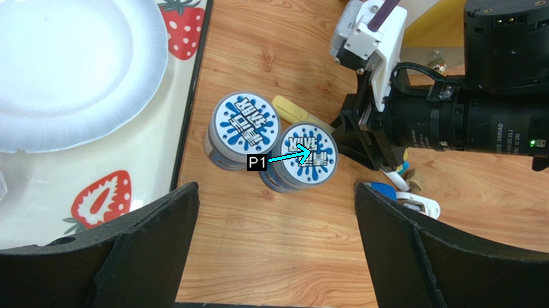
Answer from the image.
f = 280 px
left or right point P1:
right
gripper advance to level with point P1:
95 millimetres
